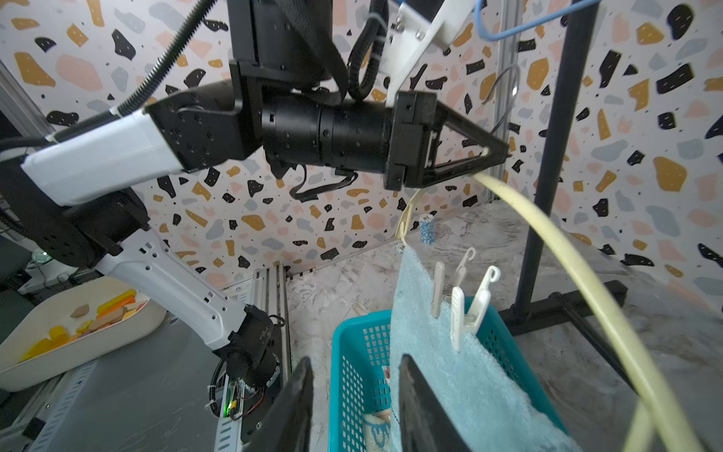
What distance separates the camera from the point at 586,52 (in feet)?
0.82

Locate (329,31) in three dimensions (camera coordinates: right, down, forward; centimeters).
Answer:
(-1.8, -12.4, 17.5)

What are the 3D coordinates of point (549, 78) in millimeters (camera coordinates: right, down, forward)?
(447, -314, 583)

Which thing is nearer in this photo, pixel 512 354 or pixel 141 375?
pixel 512 354

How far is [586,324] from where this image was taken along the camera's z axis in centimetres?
41.7

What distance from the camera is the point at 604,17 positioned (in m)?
0.46

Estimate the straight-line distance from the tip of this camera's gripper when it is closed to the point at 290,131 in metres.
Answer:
0.17

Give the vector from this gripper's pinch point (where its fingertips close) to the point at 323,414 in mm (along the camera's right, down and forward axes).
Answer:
(-55, 247, 328)

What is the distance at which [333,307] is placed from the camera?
23.49 inches

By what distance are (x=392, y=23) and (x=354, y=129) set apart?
0.265 ft

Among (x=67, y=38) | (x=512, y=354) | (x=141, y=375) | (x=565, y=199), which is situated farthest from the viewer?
(x=565, y=199)

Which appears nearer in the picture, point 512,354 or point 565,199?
point 512,354

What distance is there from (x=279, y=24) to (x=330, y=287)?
21.80 inches

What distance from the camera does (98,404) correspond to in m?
0.52

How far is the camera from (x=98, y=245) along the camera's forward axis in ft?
0.99

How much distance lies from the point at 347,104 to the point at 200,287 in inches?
13.40

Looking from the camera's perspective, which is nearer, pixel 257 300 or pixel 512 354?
pixel 512 354

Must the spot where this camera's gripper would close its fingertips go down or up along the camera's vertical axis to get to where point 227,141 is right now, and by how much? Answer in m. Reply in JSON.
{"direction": "up", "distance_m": 0.112}

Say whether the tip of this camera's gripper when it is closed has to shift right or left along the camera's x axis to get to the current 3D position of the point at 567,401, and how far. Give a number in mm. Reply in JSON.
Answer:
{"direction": "right", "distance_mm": 310}

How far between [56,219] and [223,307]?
0.21m

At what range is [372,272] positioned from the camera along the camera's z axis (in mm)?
659

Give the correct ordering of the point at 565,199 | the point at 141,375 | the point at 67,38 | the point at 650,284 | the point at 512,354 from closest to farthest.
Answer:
the point at 512,354, the point at 67,38, the point at 650,284, the point at 141,375, the point at 565,199

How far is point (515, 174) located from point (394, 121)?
2.427 feet

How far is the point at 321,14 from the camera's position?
6.45 inches

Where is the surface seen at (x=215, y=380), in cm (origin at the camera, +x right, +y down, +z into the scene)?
(-27.5, 28.6, 49.5)

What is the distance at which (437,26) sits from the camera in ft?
0.58

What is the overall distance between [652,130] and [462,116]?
1.675 feet
